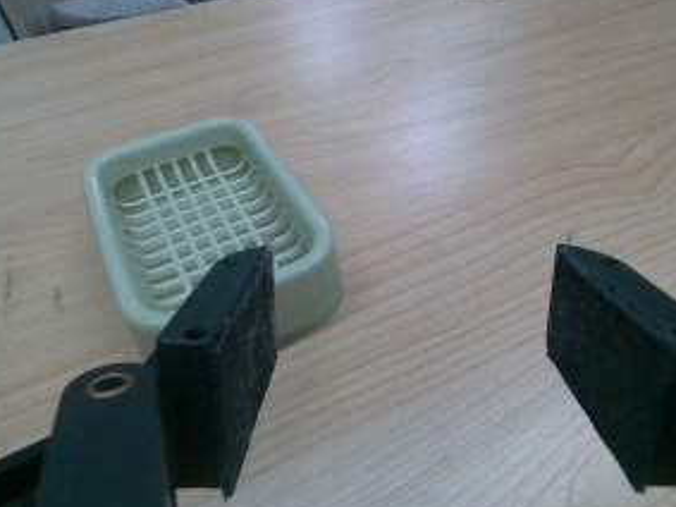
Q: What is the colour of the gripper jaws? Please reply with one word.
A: Black
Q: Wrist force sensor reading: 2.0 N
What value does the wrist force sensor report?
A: 2.0 N
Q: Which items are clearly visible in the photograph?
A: A slotted tray, a wood-grain surface and two gripper jaws
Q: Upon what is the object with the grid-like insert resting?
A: A wooden surface
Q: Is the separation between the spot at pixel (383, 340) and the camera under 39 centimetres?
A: Yep.
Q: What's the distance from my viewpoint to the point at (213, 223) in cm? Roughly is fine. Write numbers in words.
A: Twenty-four centimetres.
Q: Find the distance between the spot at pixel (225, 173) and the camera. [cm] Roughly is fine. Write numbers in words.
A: Twenty-six centimetres.
